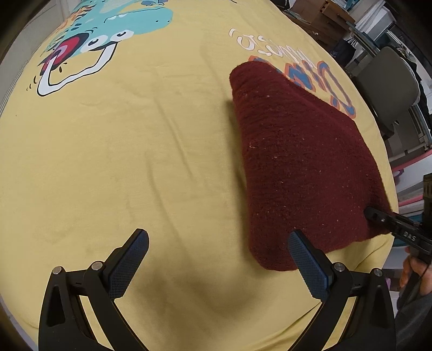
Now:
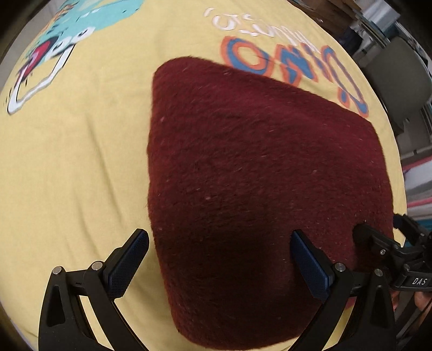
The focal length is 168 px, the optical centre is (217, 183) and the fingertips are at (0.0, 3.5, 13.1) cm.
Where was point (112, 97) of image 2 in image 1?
[176, 89]
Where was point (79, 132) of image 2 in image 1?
[149, 109]
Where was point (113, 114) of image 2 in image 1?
[180, 101]
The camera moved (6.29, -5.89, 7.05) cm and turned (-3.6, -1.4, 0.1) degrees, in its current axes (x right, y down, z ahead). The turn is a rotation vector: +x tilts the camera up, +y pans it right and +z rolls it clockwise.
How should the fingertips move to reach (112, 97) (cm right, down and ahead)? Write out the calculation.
Match in image 1: (176, 89)
Lens distortion: too large to triangulate
Estimated depth ≈ 14.5 cm
Right of the camera ≈ -12.0 cm
Down from the camera ≈ -9.7 cm
From the fingertips = (right, down, depth) - fingertips = (-12.0, -9.7, 14.5) - (0.0, 3.5, 13.1) = (-12.0, -13.2, 1.4) cm
Between the fingers? no
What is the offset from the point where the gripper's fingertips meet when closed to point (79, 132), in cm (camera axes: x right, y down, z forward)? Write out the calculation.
Match in image 1: (149, 109)
Lens distortion: too large to triangulate
Estimated depth ≈ 13.3 cm
Right of the camera ≈ -15.4 cm
Down from the camera ≈ -5.7 cm
From the fingertips = (right, down, depth) - fingertips = (-15.4, -5.7, 13.3) - (0.0, 3.5, 13.1) = (-15.4, -9.2, 0.2) cm
Between the fingers? no
